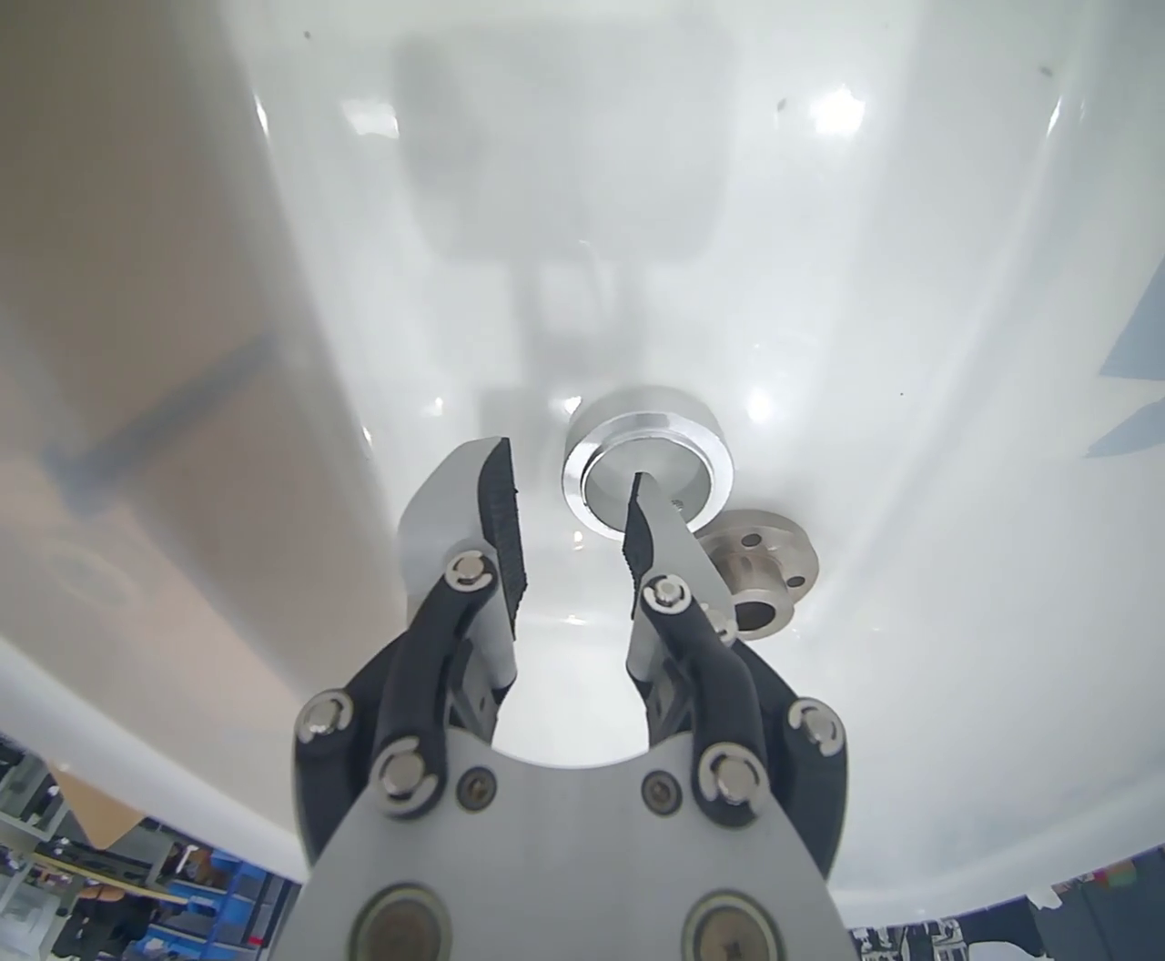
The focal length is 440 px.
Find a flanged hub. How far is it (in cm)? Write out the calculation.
Pixel: (767, 560)
Edge pixels: (740, 510), (789, 621)
Span in the image = sqrt((789 - 740)^2 + (621 - 510)^2) = 121 px
True span ≈ 4.1 cm
Distance from the camera = focal length * true span / span in the image = 440 * 4.1 / 121 = 14.9 cm
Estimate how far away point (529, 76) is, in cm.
8.1
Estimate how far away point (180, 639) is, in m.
0.082
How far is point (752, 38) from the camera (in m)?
0.075
